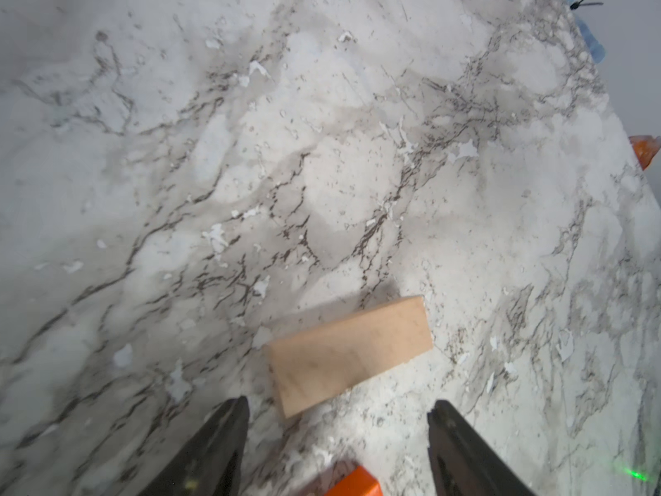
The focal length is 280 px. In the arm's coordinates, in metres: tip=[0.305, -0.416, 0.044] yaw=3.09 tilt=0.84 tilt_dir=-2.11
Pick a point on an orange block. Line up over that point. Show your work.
Orange block: at (365, 481)
Where the gripper would land: (319, 401)
Gap right in the image ≈ 0.025 m
Gap up in the image ≈ -0.033 m
Image right, in the arm's axes = (cos(yaw), sin(yaw)) = (cos(3.09), sin(3.09)) = (-0.999, 0.052)
Image up, in the arm's axes = (-sin(yaw), cos(yaw)) = (-0.052, -0.999)
Move = gap right * image right + gap up * image up = 0.025 * (-0.999, 0.052) + (-0.033) * (-0.052, -0.999) = (-0.023, 0.034) m
Target = tip + move = (0.305, -0.416) + (-0.023, 0.034) = (0.282, -0.382) m
Distance to move = sqrt((-0.023)^2 + 0.034^2) = 0.041 m
Lined up before moving (within 0.02 m)? 0.041 >= 0.02, so no
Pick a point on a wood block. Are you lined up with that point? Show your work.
Wood block: at (321, 360)
Where the gripper would land: (319, 401)
Gap right in the image ≈ 0.000 m
Gap up in the image ≈ 0.013 m
Image right, in the arm's axes = (cos(yaw), sin(yaw)) = (cos(3.09), sin(3.09)) = (-0.999, 0.052)
Image up, in the arm's axes = (-sin(yaw), cos(yaw)) = (-0.052, -0.999)
Move = gap right * image right + gap up * image up = 0.000 * (-0.999, 0.052) + 0.013 * (-0.052, -0.999) = (-0.001, -0.013) m
Target = tip + move = (0.305, -0.416) + (-0.001, -0.013) = (0.304, -0.429) m
Distance to move = sqrt((-0.001)^2 + (-0.013)^2) = 0.013 m
Lined up (within 0.02 m)? 0.013 < 0.02, so yes
